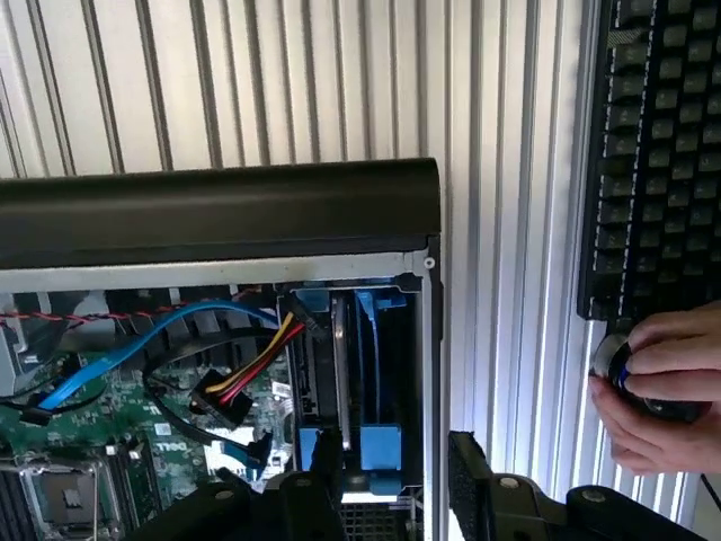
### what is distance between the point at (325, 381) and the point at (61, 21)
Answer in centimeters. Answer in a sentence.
The estimated distance from the point at (61, 21) to the point at (325, 381) is 32.8 centimeters.

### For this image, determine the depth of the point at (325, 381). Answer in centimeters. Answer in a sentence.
The point at (325, 381) sits 22.5 centimeters from the camera.

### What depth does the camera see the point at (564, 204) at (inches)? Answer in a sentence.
The distance between the lens and the point at (564, 204) is 13.8 inches.

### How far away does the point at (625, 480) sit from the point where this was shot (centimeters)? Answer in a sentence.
From the lens, the point at (625, 480) is about 42.3 centimeters away.

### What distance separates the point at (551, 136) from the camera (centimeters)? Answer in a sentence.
The distance from the camera to the point at (551, 136) is 33.9 centimeters.

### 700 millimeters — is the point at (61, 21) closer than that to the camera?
yep

